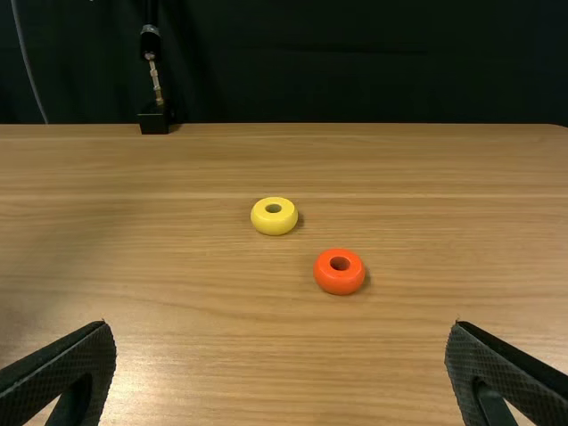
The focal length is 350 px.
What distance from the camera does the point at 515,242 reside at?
34.5cm

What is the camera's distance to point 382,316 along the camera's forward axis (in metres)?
0.275

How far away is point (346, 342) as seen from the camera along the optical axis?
0.256 metres

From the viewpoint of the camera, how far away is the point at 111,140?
0.555 m

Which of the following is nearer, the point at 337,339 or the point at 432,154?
the point at 337,339

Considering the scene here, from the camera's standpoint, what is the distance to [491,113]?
0.682m

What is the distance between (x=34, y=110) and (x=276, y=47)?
542 millimetres

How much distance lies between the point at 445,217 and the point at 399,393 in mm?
218

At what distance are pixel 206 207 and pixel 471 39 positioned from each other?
1.848 ft

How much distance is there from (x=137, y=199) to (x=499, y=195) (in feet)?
1.426

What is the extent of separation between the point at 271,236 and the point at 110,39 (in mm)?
556

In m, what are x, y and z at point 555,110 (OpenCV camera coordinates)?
(0.524, -0.198, 0.671)

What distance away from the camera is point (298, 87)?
2.237 feet

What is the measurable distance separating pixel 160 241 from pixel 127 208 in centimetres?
8.2

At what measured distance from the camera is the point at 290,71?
66.7 cm

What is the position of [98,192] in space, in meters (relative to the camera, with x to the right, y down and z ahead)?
(-0.231, -0.025, 0.425)

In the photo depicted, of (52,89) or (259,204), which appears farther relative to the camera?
(52,89)

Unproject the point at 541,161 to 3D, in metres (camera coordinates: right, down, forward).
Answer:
(0.361, -0.072, 0.486)

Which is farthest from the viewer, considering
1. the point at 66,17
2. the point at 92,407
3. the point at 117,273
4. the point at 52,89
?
the point at 52,89

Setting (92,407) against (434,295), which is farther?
(434,295)

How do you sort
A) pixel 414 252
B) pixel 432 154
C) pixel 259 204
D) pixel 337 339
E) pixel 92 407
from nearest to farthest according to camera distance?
pixel 92 407, pixel 337 339, pixel 414 252, pixel 259 204, pixel 432 154

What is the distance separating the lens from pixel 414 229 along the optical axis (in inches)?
14.30

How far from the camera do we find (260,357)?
246mm
